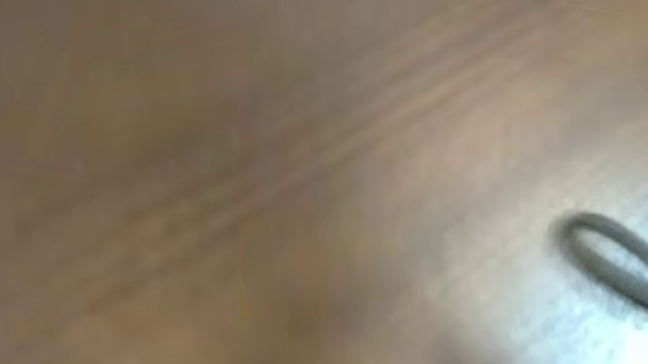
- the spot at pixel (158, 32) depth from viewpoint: 13 in
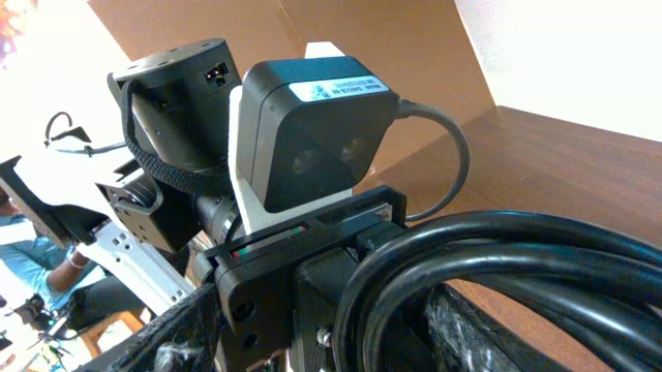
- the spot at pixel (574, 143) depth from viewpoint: 26 in
